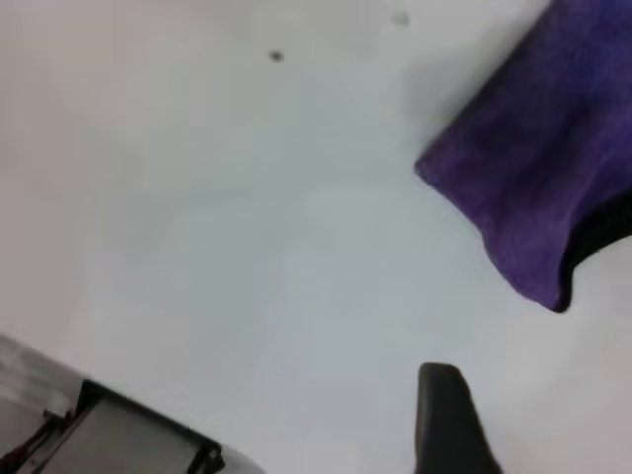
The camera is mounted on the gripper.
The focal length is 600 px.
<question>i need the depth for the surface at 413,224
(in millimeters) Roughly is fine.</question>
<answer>278 mm</answer>
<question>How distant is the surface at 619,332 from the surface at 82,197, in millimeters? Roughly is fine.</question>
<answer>273 mm</answer>
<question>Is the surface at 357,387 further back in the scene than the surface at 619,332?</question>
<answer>yes</answer>
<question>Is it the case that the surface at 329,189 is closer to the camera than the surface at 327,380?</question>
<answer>yes</answer>
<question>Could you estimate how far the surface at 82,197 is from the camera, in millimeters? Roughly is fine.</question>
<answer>318 mm</answer>
